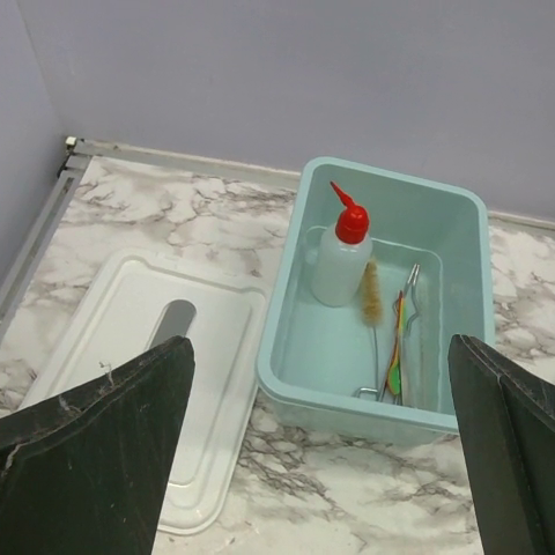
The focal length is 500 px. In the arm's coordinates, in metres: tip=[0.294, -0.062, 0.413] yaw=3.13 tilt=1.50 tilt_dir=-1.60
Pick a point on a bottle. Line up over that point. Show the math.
Bottle: pixel (345, 243)
Where the gripper would land: (251, 550)
Error right in the image ≈ 0.066 m
Error up in the image ≈ 0.283 m
Image right, in the arm's axes = (cos(yaw), sin(yaw)) = (cos(3.13), sin(3.13)) = (-1.000, 0.012)
Image up, in the arm's axes = (-sin(yaw), cos(yaw)) = (-0.012, -1.000)
Move = error right × image right + error up × image up = 0.066 × (-1.000, 0.012) + 0.283 × (-0.012, -1.000) = (-0.069, -0.282) m
Target = tip + move = (0.294, -0.062) + (-0.069, -0.282) = (0.225, -0.344) m
Length of the move = √((-0.069)² + (-0.282)²) = 0.290 m
Already lined up (within 0.02 m)? 0.290 ≥ 0.02, so no
